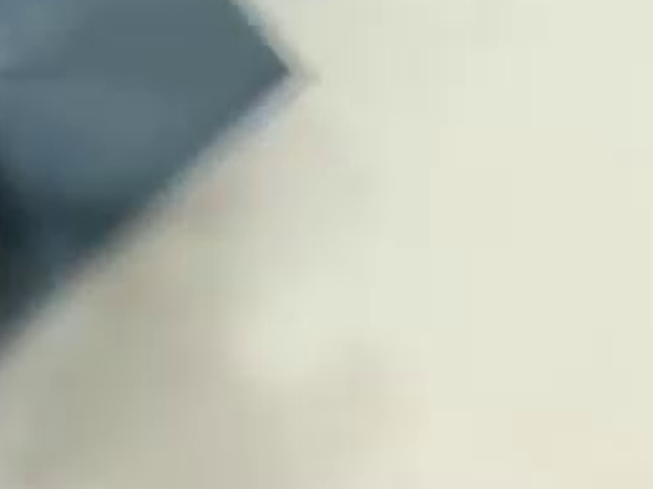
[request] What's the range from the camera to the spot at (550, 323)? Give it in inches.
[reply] about 17.5 in
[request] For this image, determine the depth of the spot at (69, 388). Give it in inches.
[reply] about 16.2 in
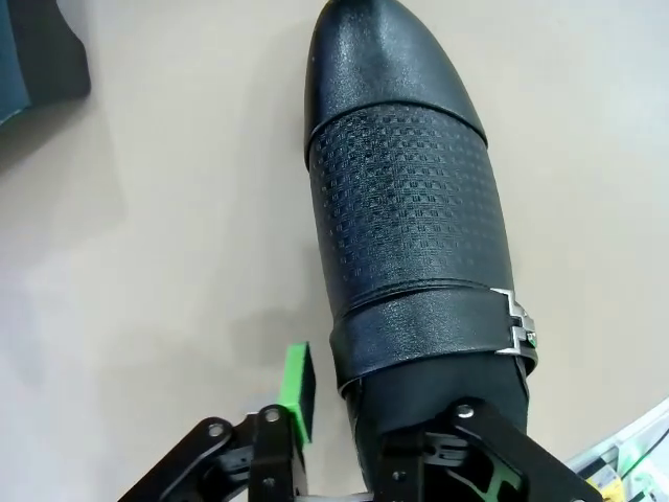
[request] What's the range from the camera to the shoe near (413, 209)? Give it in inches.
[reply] about 4.9 in
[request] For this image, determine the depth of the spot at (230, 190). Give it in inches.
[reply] about 7.3 in
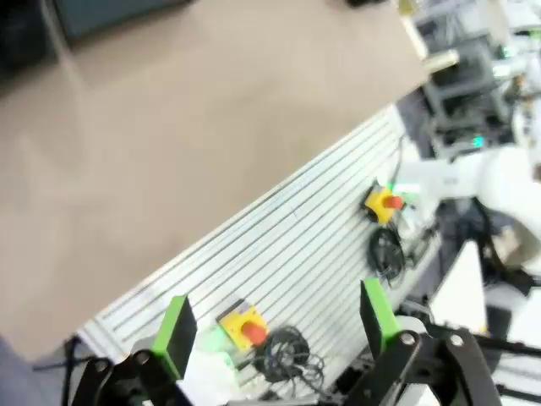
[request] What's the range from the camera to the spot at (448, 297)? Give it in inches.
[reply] about 37.1 in
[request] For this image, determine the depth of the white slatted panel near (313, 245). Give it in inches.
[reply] about 29.5 in
